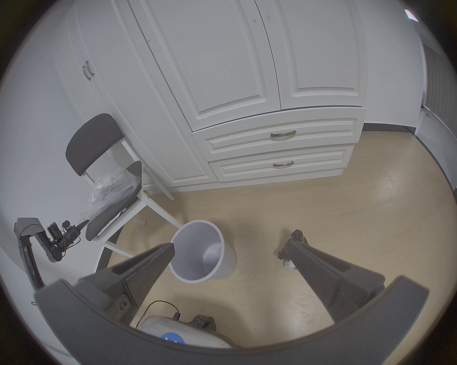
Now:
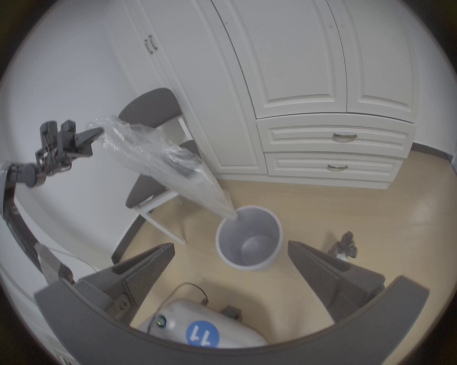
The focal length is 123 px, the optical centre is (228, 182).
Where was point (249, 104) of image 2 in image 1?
[182, 118]
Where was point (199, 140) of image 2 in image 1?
[147, 159]
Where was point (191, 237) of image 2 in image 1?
hidden
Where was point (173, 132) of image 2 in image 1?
[121, 155]
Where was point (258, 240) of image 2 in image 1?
[216, 249]
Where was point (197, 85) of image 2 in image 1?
[133, 106]
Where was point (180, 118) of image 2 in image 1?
[123, 141]
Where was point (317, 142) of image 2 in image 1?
[256, 144]
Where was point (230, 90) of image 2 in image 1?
[162, 107]
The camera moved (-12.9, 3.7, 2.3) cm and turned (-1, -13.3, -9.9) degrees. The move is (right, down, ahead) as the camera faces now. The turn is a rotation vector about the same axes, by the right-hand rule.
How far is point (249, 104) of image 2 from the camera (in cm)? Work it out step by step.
Same point in image 1: (182, 118)
Lens distortion: too large to triangulate
Depth by eye ≈ 49.6 cm
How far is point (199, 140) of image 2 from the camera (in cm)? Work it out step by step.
Same point in image 1: (147, 159)
Lens distortion: too large to triangulate
Depth by eye ≈ 79.2 cm
